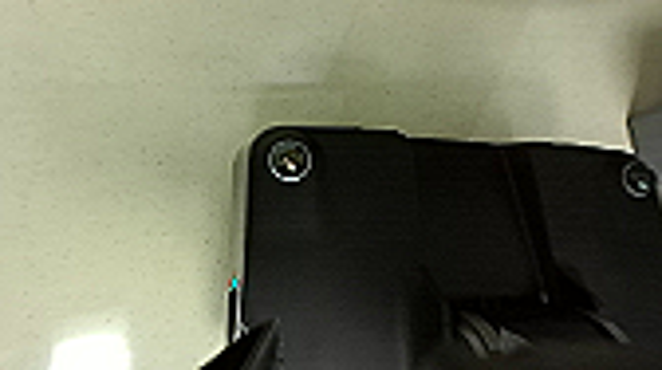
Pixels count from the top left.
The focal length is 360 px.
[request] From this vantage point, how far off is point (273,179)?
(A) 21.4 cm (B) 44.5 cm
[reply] B
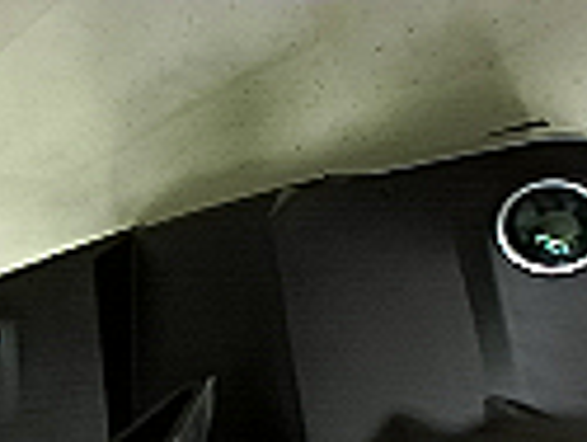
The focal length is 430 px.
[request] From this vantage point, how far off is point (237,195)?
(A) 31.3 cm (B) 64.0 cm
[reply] B
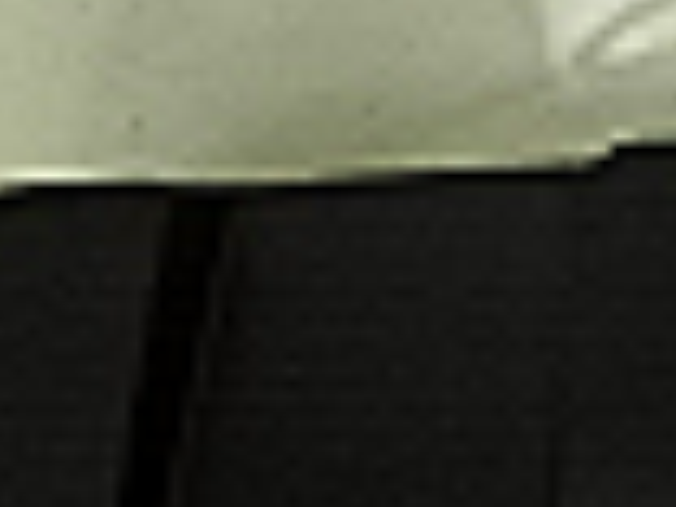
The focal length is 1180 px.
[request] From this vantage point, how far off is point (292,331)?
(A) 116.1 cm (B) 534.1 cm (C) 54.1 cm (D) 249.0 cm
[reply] C
